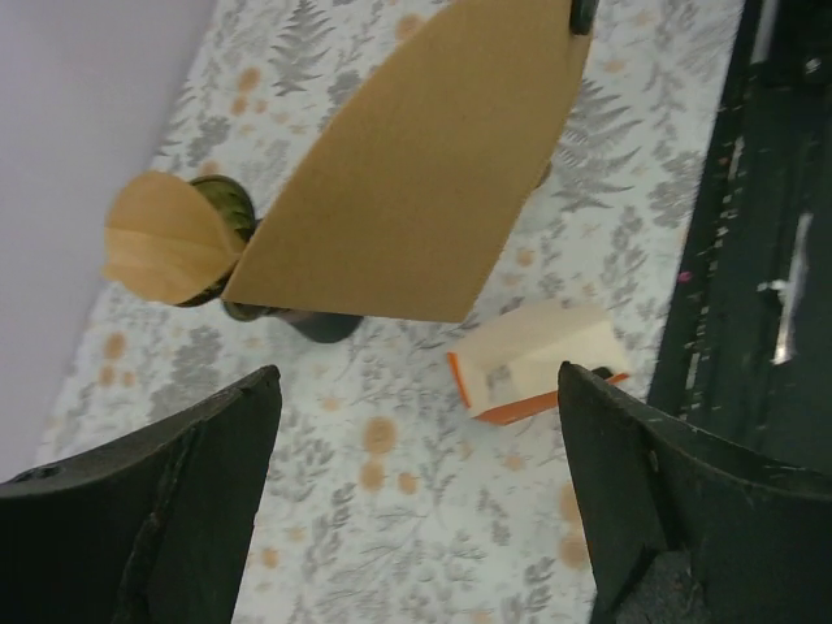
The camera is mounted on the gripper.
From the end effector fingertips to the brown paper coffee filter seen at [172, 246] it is 33 cm.
